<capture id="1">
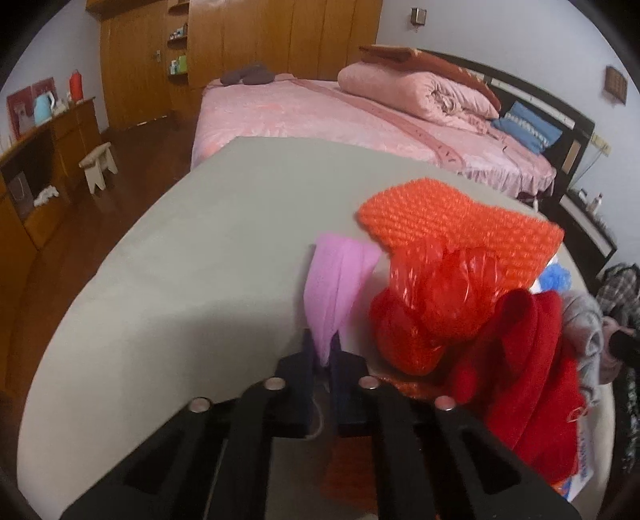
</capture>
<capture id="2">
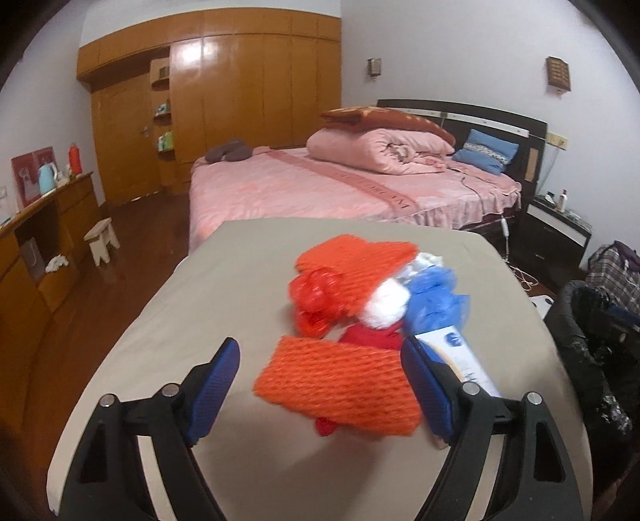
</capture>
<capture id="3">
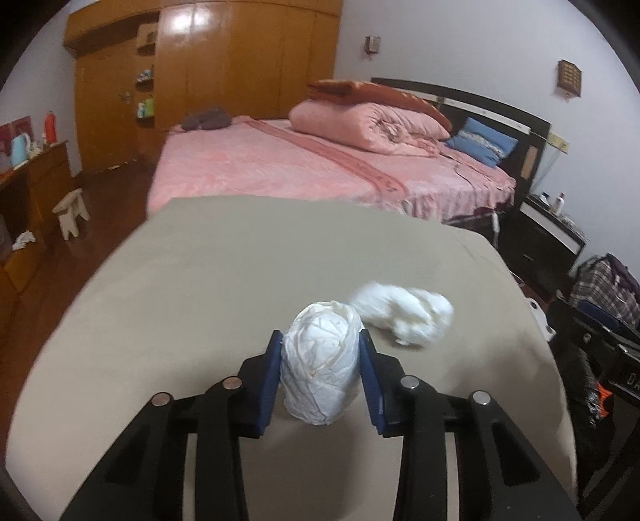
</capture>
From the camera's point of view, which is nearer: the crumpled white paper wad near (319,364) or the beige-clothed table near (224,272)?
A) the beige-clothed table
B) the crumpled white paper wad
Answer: B)
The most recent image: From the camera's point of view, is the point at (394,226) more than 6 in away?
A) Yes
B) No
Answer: A)
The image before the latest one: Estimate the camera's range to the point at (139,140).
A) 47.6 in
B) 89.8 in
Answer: B)
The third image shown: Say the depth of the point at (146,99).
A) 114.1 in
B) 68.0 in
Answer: B)
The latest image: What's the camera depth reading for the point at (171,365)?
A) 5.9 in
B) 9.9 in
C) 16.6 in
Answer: A)
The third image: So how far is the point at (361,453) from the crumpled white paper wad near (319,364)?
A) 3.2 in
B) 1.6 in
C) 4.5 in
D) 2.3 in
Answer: A)
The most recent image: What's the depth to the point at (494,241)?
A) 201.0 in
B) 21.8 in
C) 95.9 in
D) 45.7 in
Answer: D)
